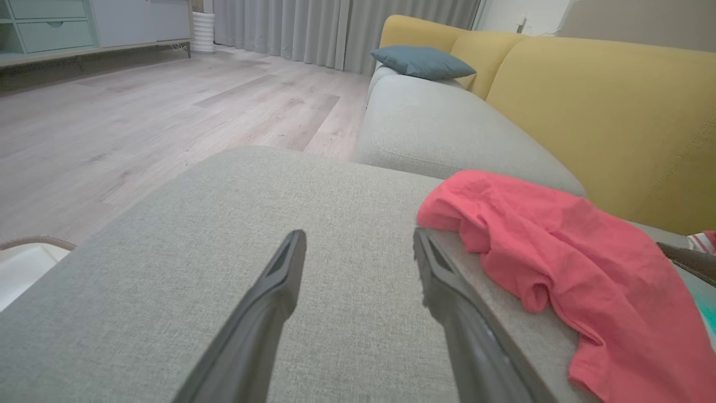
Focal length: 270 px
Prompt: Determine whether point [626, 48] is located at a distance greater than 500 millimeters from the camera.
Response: yes

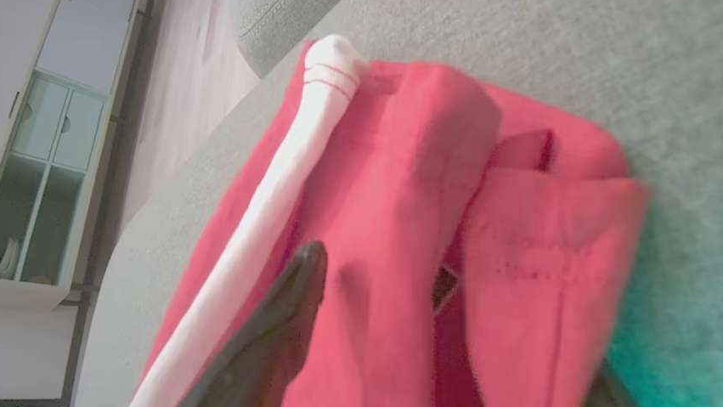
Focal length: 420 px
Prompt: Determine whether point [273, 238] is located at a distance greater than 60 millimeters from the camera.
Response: yes

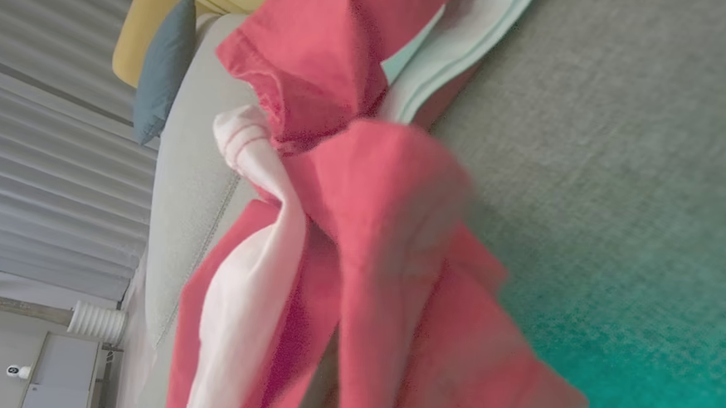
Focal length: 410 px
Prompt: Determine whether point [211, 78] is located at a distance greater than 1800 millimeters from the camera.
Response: no

